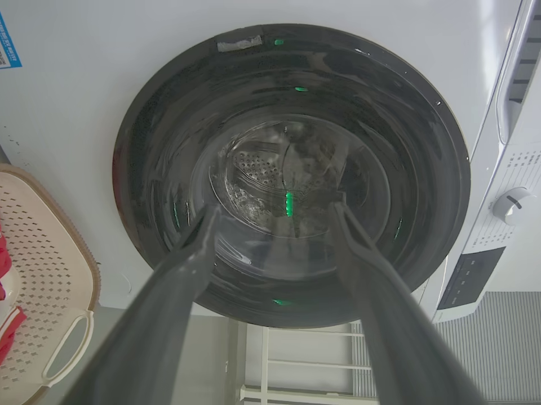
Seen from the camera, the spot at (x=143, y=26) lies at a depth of 32 cm.
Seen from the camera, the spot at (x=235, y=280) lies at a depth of 50 cm.
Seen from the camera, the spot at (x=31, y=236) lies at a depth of 44 cm.
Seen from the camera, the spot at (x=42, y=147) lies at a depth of 43 cm.
